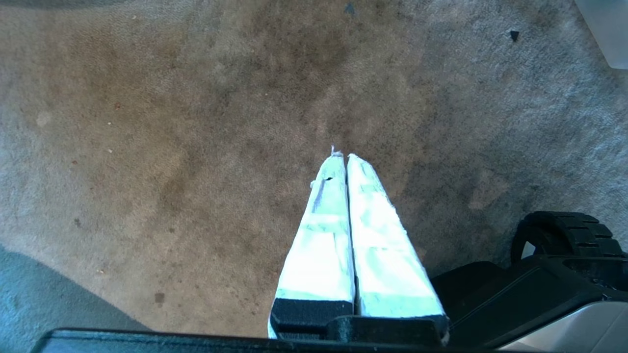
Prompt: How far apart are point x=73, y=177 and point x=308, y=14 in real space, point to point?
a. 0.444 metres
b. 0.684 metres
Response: a

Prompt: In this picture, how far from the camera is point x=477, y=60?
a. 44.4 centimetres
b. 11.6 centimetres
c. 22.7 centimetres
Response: a

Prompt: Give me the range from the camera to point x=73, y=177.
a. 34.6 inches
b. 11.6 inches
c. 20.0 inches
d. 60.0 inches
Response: c

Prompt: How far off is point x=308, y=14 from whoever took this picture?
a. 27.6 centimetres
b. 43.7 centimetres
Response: b

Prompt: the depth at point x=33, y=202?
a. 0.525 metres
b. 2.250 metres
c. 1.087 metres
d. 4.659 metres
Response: a

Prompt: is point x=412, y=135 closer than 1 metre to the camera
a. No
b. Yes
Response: b

